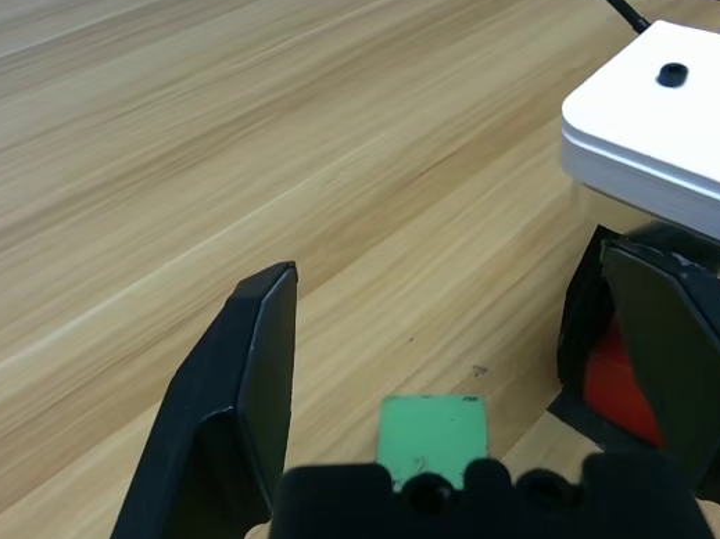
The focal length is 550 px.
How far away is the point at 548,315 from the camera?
0.275 m

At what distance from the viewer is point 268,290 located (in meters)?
0.107

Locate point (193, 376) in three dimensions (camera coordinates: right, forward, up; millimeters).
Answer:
(-25, 85, -16)

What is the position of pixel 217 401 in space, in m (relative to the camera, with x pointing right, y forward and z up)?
(-0.020, 0.079, -0.019)

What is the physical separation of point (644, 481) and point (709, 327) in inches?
1.48

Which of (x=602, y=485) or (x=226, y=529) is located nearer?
(x=602, y=485)

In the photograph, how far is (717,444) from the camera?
0.259ft

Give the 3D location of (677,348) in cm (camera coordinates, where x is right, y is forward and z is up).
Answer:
(5.4, 9.1, -1.3)

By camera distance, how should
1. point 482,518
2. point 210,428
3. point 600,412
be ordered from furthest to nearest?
1. point 600,412
2. point 210,428
3. point 482,518

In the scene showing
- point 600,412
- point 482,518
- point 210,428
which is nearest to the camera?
point 482,518

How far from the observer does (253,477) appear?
8.4 centimetres

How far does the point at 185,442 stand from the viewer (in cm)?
7.4

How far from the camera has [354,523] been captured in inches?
2.24

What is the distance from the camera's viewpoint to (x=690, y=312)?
0.087 metres

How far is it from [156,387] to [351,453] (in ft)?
0.340

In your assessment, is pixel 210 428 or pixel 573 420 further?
pixel 573 420

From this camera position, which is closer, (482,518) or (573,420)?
(482,518)

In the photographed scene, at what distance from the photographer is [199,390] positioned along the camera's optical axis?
82mm

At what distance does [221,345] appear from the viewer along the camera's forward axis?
0.297ft

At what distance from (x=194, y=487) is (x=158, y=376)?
0.219m

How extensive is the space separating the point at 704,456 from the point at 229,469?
0.235 feet

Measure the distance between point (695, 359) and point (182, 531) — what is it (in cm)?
7.9

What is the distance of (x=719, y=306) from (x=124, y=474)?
236 mm
